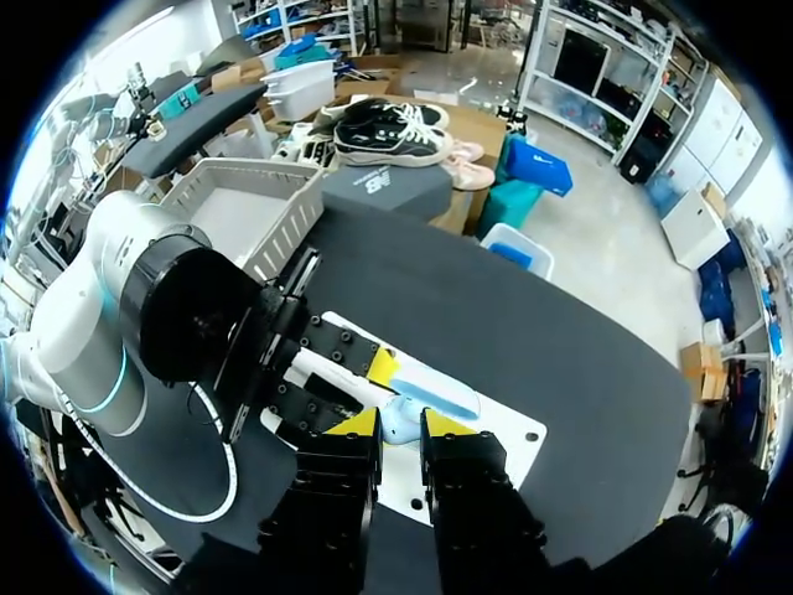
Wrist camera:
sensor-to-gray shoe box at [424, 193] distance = 56.8 cm
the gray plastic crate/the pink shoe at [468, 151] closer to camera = the gray plastic crate
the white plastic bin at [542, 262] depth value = 101.9 cm
